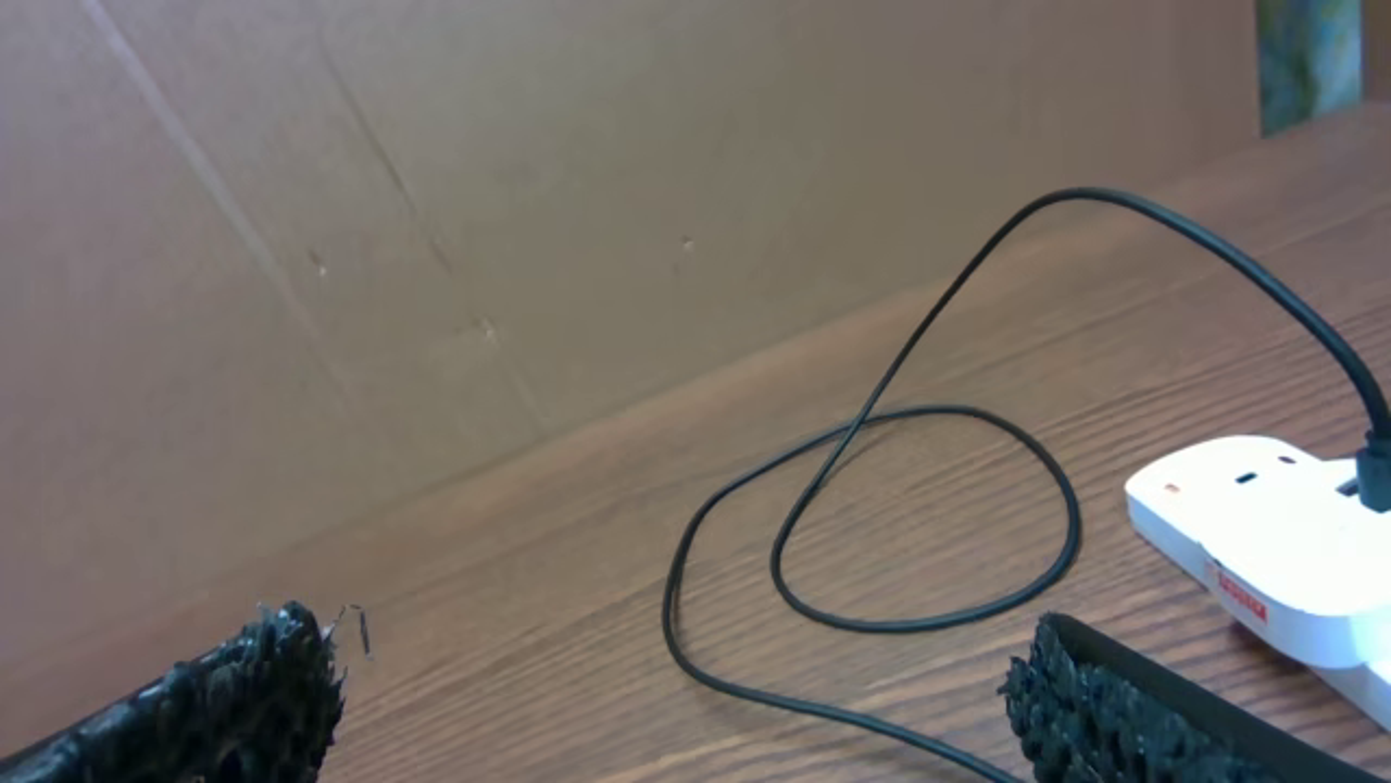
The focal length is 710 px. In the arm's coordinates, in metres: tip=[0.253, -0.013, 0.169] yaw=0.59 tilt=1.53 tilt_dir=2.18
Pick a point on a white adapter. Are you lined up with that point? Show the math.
White adapter: pixel (1272, 536)
Spot straight below the gripper: below the image
Gap right in the image ≈ 0.142 m
Gap up in the image ≈ 0.108 m
Image right, in the arm's axes = (cos(yaw), sin(yaw)) = (cos(0.59), sin(0.59)) = (0.831, 0.556)
Image up, in the arm's axes = (-sin(yaw), cos(yaw)) = (-0.556, 0.831)
Move = gap right * image right + gap up * image up = 0.142 * (0.831, 0.556) + 0.108 * (-0.556, 0.831) = (0.058, 0.169) m
New position = tip + move = (0.253, -0.013) + (0.058, 0.169) = (0.311, 0.156) m
Length of the move = sqrt(0.058^2 + 0.169^2) = 0.179 m
Lined up (within 0.02 m)? 0.179 >= 0.02, so no
